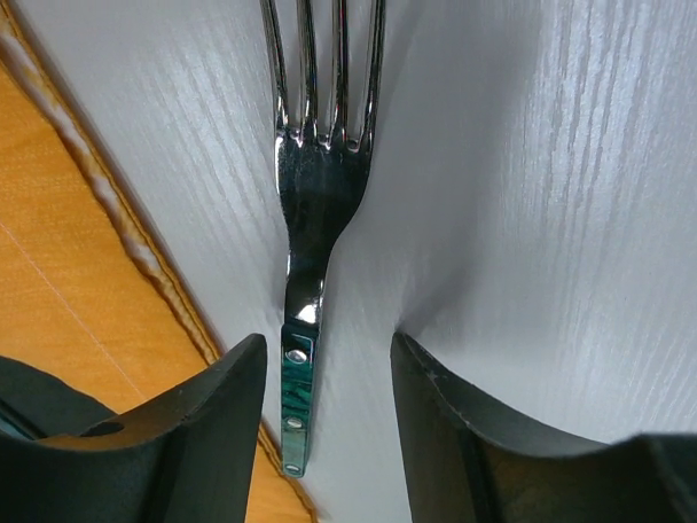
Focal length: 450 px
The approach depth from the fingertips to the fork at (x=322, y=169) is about 0.009 m.
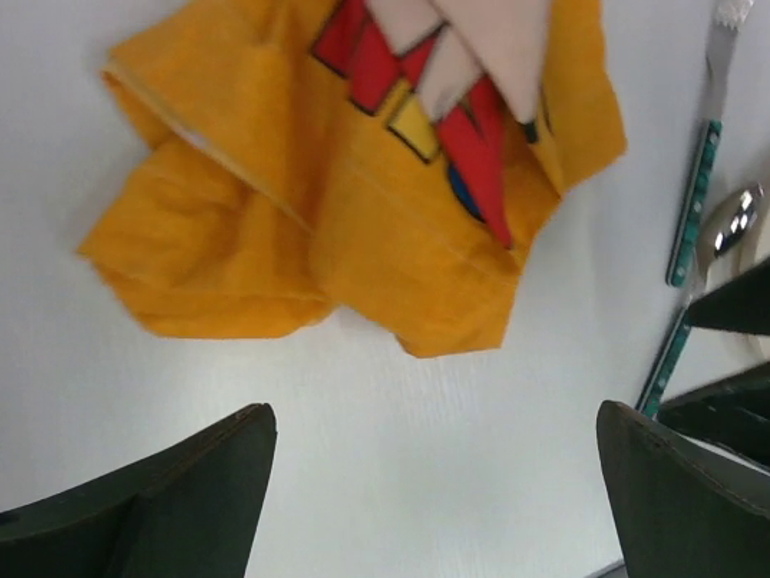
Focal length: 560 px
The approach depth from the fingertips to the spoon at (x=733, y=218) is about 0.245 m.
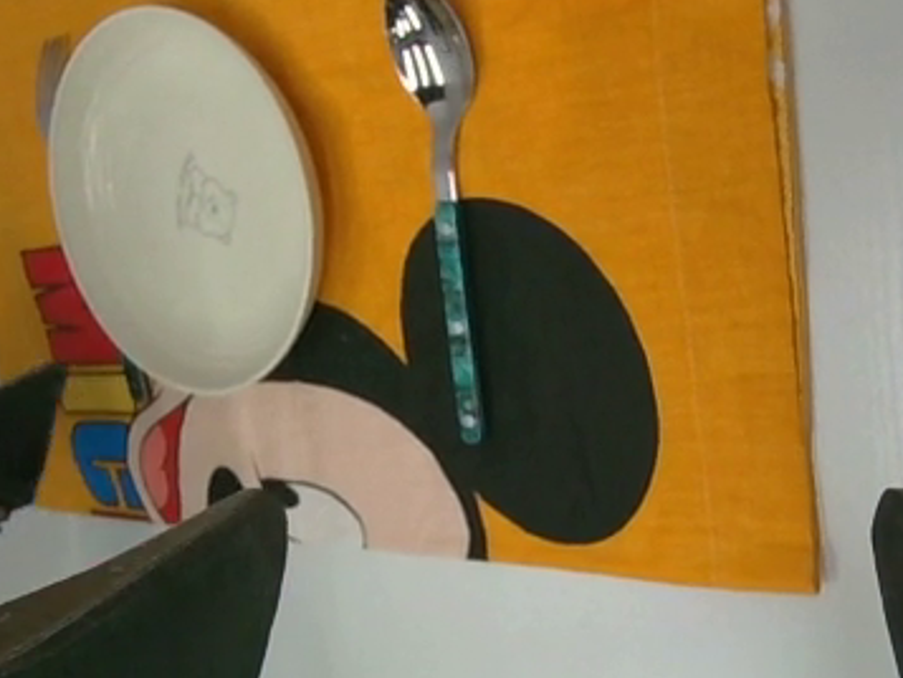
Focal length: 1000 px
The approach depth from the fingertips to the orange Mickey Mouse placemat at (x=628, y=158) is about 0.244 m.
